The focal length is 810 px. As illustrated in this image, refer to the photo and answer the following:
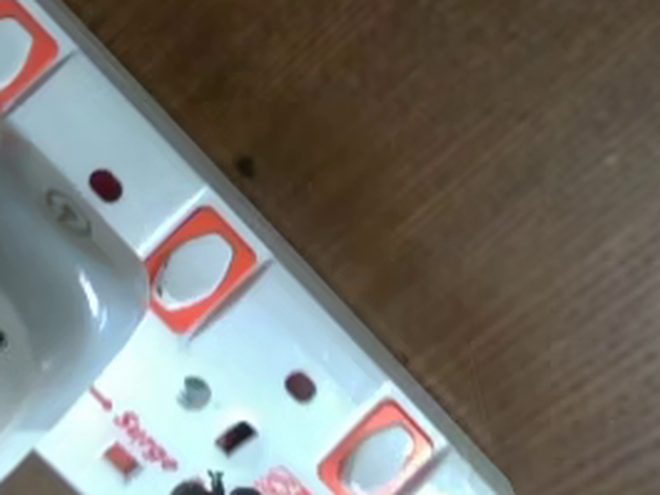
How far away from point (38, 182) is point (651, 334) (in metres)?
0.14

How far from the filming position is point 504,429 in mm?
199

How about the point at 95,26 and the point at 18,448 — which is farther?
the point at 95,26

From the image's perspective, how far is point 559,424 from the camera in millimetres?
198

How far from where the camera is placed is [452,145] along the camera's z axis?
0.18m

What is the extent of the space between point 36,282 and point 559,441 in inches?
5.22

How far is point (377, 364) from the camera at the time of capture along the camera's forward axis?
17.1cm

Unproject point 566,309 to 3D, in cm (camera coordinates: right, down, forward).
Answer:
(5.2, 1.4, 19.0)

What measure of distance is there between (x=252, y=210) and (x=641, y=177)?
0.273ft

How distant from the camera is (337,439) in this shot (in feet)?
0.56

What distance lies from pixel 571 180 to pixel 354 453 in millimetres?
75

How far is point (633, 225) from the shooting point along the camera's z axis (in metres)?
0.18

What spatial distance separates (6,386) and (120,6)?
8.5 cm

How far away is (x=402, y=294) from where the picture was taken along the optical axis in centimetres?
18.7

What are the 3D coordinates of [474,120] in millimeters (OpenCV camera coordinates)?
(30, -27, 177)

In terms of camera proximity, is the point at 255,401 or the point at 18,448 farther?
the point at 255,401

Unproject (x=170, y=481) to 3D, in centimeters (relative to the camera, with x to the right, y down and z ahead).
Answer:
(-3.4, 5.0, 17.1)

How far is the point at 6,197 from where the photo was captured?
0.395 feet

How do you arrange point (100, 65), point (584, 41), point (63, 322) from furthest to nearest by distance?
point (584, 41), point (100, 65), point (63, 322)

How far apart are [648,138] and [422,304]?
59 millimetres

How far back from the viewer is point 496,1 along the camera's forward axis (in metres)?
0.17

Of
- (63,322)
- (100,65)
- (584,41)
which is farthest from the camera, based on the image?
(584,41)
